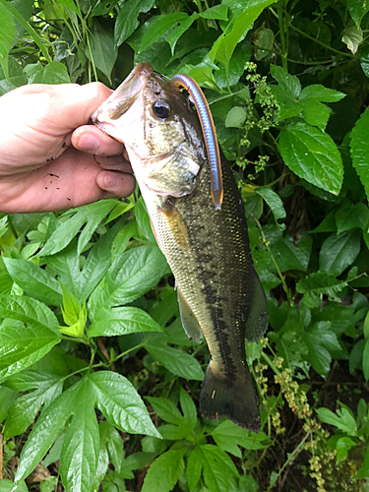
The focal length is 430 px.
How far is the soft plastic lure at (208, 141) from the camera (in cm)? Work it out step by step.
Endpoints: (176, 73), (221, 206)
True size ≈ 9.4 cm
Size in pixels = √((221 − 176)² + (206 − 73)²) = 140 px
Depth = focal length × true size / size in pixels = 430 × 9.4 / 140 = 28.9 cm
